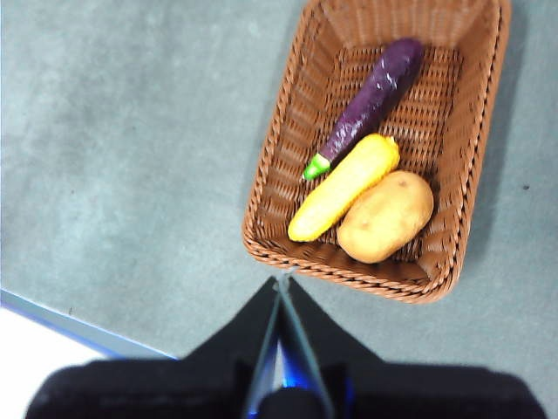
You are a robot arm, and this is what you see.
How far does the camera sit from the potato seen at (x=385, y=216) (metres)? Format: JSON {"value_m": 0.33}
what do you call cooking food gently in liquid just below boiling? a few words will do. that's called simmering
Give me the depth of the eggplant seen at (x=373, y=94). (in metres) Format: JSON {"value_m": 0.38}
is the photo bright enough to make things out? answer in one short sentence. yes, it's bright enough to see everything in the basket clearly.
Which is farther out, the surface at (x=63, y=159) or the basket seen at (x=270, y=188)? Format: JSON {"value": "surface at (x=63, y=159)"}
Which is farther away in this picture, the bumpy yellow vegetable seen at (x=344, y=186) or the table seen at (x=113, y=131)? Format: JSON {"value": "table"}
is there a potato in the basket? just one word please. yes
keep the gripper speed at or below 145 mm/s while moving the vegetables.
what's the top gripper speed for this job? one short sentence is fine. the top gripper speed is 145 mm/s.
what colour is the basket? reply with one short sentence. the basket is brown.
